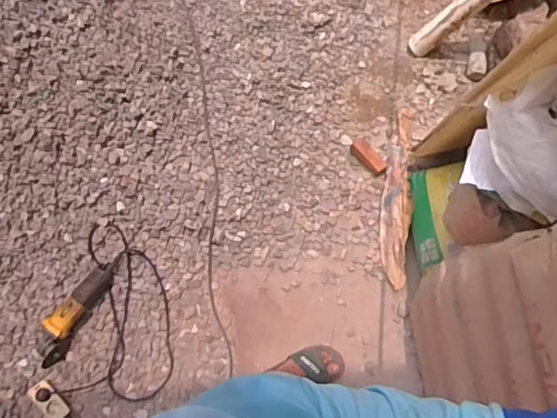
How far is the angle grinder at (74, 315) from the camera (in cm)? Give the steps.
Edges: (108, 264), (41, 367)
Real span ≈ 33.1 cm
Span in the image = √((108 − 41)² + (367 − 264)²) = 123 px
Focal length ≈ 510 px
Depth = focal length × real span / span in the image = 510 × 33.1 / 123 = 137.2 cm
